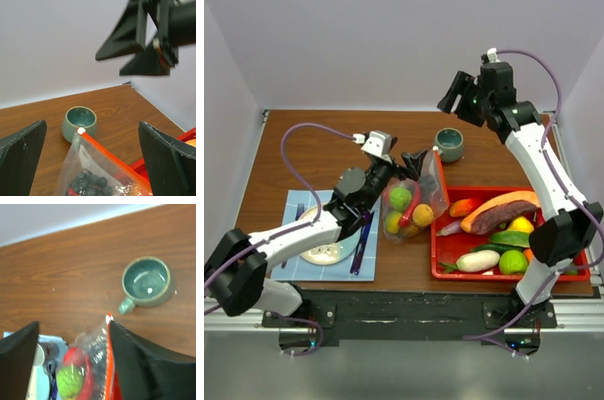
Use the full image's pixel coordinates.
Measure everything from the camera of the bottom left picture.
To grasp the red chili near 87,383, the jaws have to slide right.
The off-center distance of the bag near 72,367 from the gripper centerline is 6 mm left.
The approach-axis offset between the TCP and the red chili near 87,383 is 12 mm.
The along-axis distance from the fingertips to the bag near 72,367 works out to 46 mm.
